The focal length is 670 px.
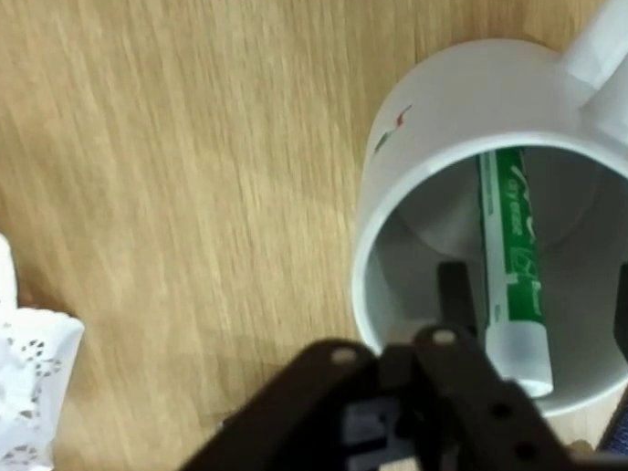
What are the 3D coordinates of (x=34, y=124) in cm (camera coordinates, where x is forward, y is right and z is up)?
(27.7, -10.5, 4.3)

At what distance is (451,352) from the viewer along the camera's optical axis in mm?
119

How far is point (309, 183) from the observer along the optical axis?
0.266 meters

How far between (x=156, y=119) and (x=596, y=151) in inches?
6.80

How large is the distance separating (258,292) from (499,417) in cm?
20.4

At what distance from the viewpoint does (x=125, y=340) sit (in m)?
0.314

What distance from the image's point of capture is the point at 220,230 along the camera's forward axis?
282mm

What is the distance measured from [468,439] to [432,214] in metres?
0.162

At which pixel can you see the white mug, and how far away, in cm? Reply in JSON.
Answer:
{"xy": [469, 96], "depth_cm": 17.6}

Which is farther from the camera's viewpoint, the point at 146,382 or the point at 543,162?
the point at 146,382

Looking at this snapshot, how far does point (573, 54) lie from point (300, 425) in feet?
0.474

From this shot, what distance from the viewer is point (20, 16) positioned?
0.851ft

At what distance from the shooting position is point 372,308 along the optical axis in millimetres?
172

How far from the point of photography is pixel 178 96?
0.855 feet

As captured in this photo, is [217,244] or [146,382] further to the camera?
[146,382]

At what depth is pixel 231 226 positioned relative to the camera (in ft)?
0.920

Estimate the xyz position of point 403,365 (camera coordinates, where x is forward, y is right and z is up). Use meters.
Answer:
(0.124, 0.017, -0.024)

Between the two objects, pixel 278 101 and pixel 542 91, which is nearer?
pixel 542 91
